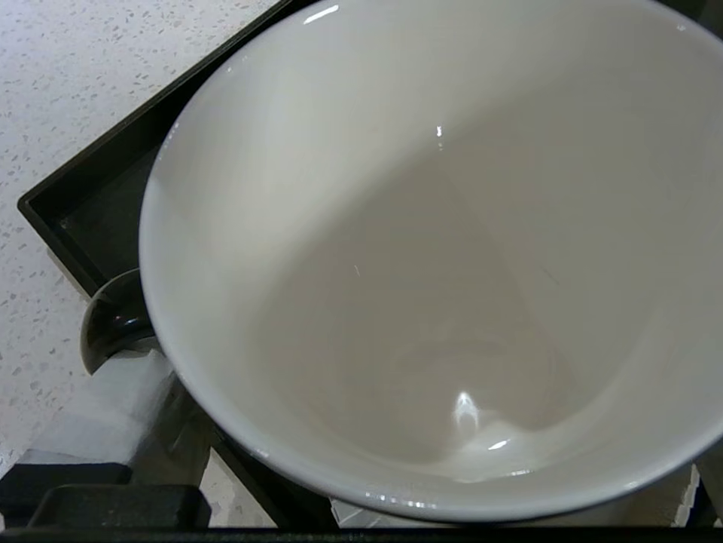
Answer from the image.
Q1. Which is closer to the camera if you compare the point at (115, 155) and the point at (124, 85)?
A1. point at (115, 155)

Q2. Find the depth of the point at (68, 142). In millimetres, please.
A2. 264

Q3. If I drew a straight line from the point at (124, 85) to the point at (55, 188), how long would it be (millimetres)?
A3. 85

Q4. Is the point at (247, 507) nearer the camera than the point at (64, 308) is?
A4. yes

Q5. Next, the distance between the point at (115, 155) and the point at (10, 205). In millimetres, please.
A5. 66

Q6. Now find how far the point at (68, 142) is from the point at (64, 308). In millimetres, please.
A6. 99

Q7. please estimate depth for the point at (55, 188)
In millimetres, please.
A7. 222

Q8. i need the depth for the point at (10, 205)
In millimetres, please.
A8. 251

